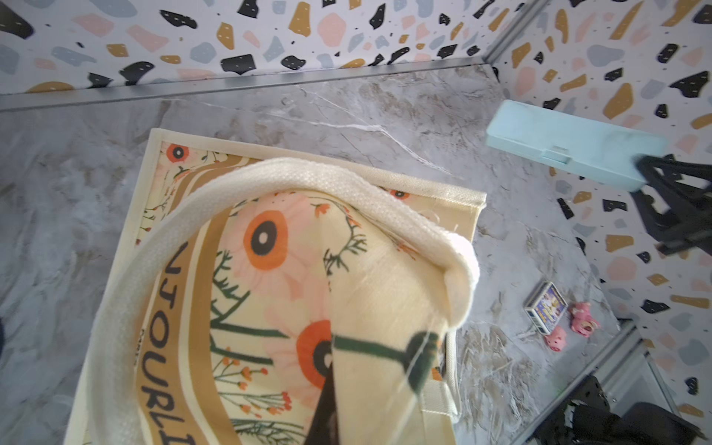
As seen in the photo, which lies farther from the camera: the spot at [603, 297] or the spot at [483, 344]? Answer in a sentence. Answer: The spot at [603, 297] lies farther out.
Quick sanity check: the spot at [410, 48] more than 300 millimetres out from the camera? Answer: Yes.
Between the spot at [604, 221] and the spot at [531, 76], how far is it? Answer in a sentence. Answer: The distance is about 397 millimetres.
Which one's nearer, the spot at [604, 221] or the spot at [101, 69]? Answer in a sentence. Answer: I'd say the spot at [101, 69].
